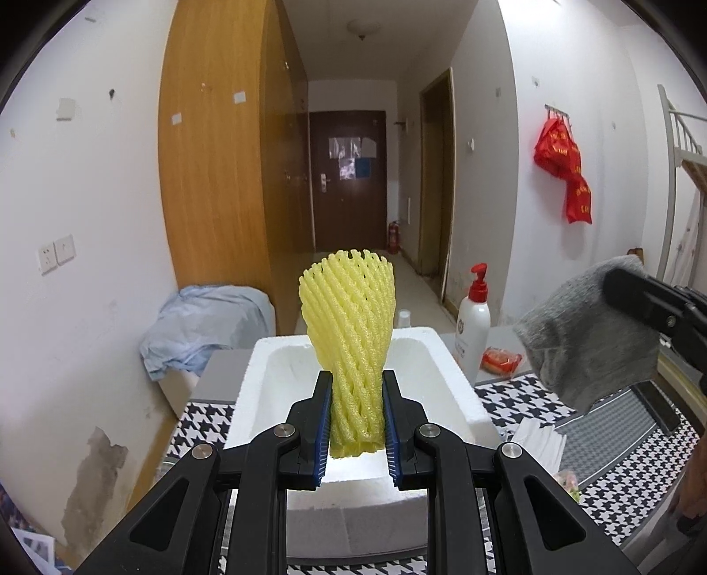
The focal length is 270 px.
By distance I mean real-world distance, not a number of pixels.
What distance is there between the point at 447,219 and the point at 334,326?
7.582ft

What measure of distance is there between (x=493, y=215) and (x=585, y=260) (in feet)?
2.46

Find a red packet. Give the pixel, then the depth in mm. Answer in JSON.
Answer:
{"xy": [501, 361], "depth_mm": 424}

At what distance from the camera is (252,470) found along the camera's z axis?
6.1 centimetres

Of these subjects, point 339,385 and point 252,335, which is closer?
point 339,385

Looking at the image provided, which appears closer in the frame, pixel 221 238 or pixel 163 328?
pixel 163 328

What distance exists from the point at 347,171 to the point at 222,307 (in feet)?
9.55

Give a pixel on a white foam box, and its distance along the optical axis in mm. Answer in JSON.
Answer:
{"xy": [274, 367], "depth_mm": 242}

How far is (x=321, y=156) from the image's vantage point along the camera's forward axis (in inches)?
128.08

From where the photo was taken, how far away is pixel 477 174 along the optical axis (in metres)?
1.49

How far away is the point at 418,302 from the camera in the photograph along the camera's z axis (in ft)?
7.78

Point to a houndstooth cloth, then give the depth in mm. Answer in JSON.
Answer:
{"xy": [508, 398], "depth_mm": 371}

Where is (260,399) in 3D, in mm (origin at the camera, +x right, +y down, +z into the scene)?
(-73, 70, 192)

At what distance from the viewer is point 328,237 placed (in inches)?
148.02

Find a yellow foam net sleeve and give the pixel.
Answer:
[349,319]

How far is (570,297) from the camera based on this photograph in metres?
0.09

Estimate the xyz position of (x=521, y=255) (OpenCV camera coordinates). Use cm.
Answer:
(91.0, -28.6, 127.7)

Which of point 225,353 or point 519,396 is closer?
point 519,396

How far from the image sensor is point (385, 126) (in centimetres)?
310.7

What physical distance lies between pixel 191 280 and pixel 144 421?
31.53 inches

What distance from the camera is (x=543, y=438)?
273 millimetres
